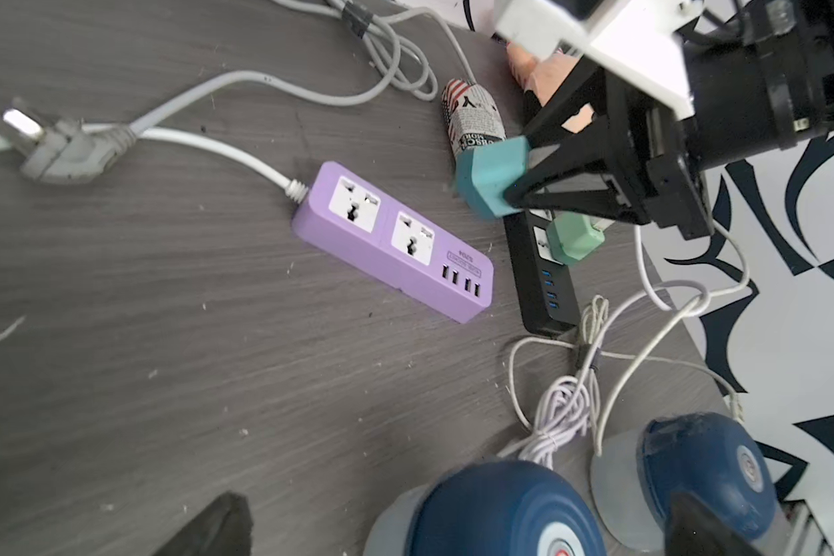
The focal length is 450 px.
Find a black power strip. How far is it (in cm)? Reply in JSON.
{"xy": [544, 281], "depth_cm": 41.9}
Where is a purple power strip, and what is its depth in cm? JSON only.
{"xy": [357, 223], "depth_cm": 31.3}
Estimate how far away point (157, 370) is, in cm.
23.1
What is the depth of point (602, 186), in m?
0.244
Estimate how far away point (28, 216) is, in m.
0.225
